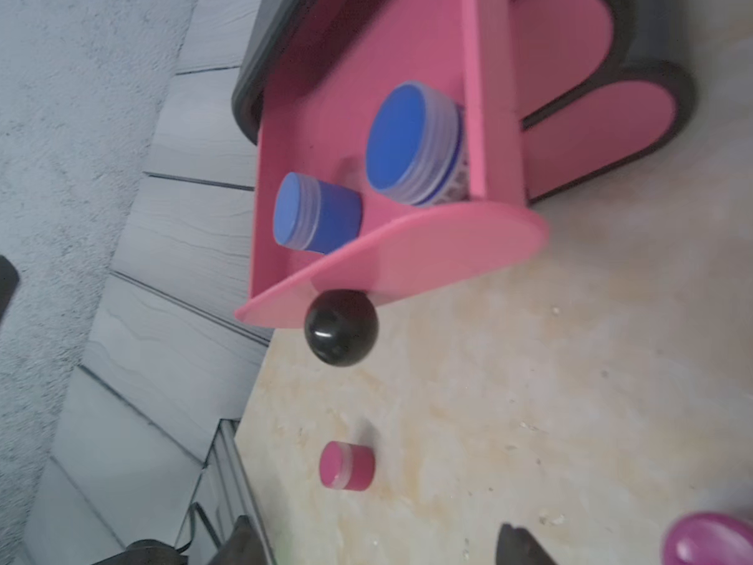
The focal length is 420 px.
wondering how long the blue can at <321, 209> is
about 3.9 cm
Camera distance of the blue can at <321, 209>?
about 17.6 cm
